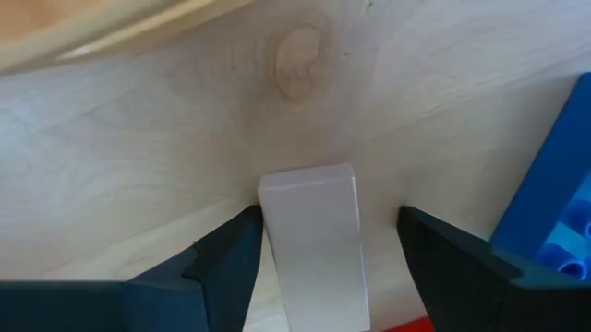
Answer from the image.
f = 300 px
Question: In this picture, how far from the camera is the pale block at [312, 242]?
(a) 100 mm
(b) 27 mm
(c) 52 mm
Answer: (a) 100 mm

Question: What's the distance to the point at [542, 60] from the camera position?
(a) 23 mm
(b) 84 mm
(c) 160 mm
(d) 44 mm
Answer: (b) 84 mm

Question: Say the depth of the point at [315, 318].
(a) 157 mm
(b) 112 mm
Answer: (b) 112 mm

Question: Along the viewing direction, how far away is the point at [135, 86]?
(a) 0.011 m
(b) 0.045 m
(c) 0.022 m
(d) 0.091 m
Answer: (d) 0.091 m

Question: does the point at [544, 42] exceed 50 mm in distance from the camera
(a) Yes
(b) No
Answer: (a) Yes

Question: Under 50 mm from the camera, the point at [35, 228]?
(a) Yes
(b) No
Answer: (b) No

